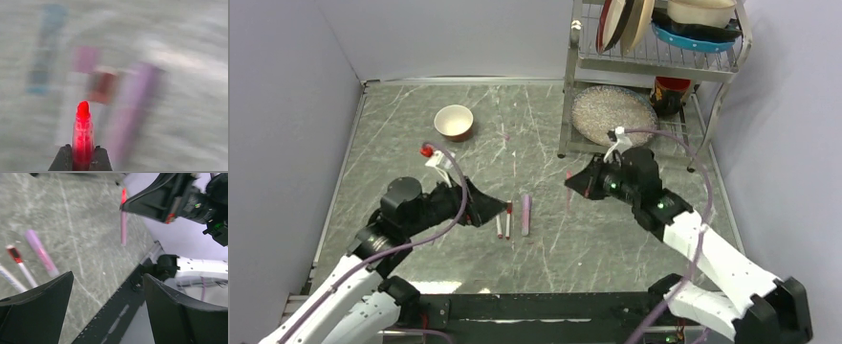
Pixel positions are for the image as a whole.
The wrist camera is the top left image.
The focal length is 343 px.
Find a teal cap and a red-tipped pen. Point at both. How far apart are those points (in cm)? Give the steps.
Teal cap: at (43, 50), depth ≈ 45.2 cm
Red-tipped pen: at (83, 123), depth ≈ 13.6 cm
Difference in the image plane ≈ 10.7 cm
Depth difference = 45.2 - 13.6 = 31.6 cm
Distance = sqrt(difference in the image plane^2 + depth difference^2) = sqrt(10.7^2 + 31.6^2) = 33.4 cm
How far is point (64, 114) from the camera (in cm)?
41.5
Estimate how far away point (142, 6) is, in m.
0.361
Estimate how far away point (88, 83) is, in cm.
39.6
